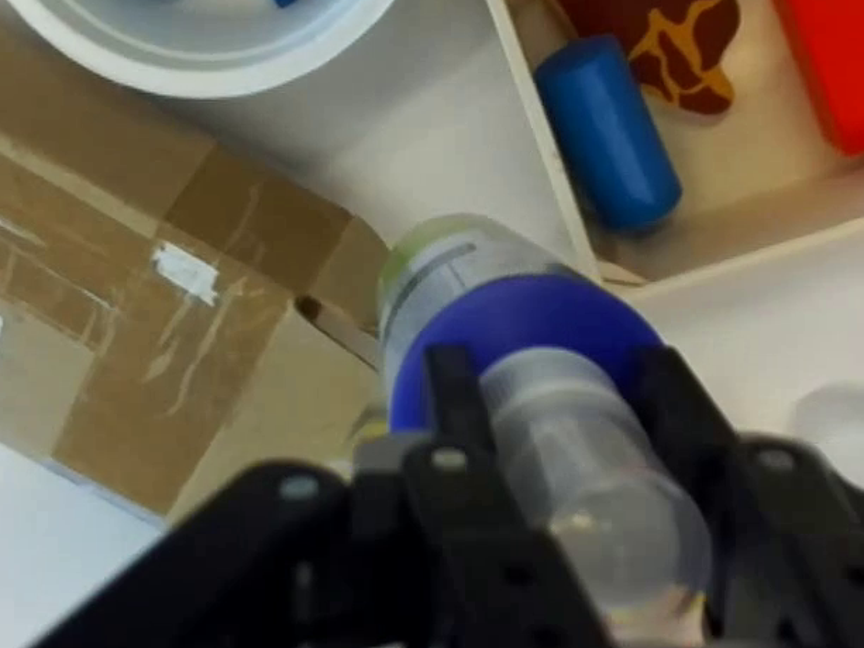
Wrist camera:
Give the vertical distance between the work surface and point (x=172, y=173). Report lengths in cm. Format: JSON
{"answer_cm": 5.1}

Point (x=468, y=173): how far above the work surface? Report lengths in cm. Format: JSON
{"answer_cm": 0.0}

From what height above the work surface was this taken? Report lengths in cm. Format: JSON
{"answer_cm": 38.4}

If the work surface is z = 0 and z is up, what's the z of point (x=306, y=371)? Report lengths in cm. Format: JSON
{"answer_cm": 6.4}

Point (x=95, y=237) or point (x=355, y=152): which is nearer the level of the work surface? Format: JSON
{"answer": "point (x=355, y=152)"}

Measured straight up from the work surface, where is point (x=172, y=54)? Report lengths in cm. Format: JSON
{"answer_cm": 5.2}

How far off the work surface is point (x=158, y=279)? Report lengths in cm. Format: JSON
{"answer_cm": 6.6}

